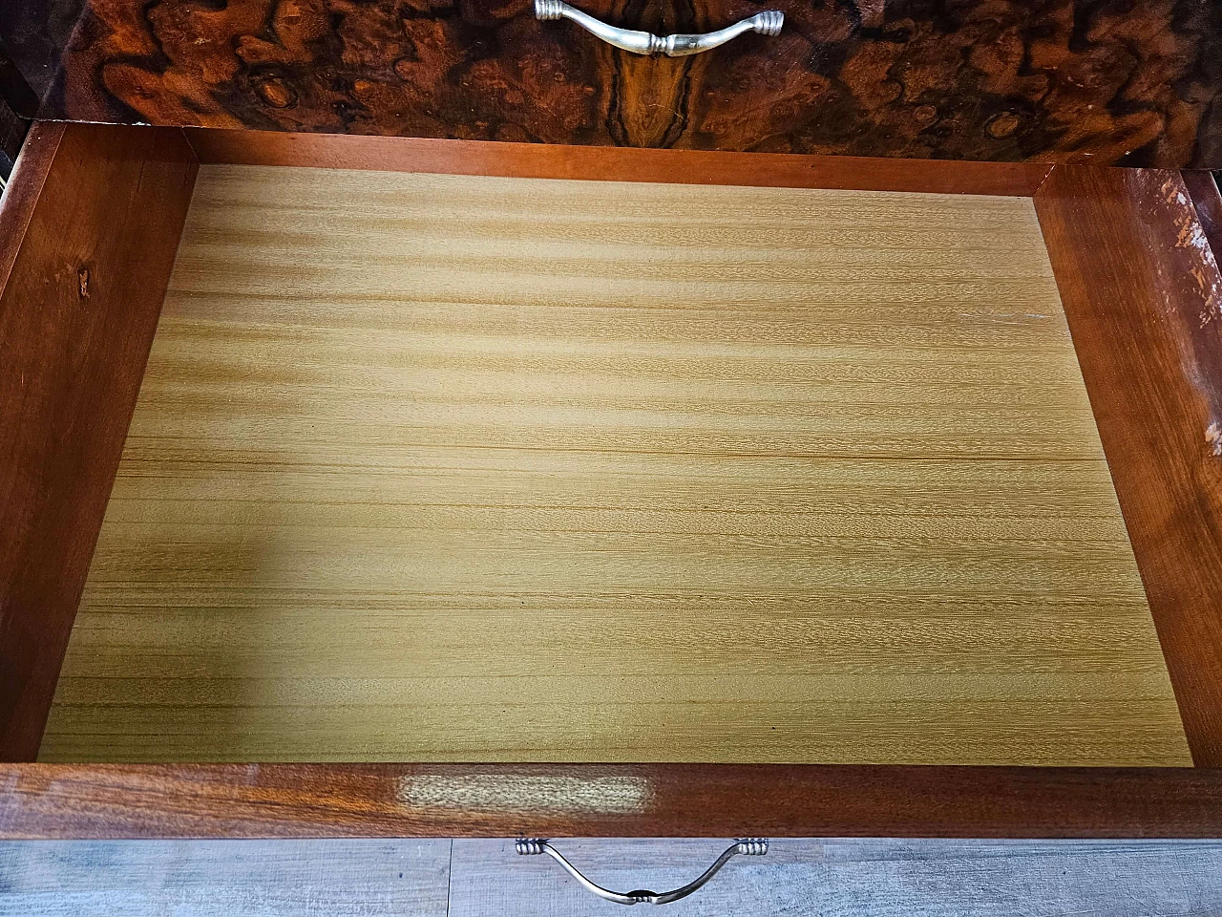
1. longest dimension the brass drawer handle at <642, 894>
11.5 centimetres
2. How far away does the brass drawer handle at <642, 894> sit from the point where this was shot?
57.8 centimetres
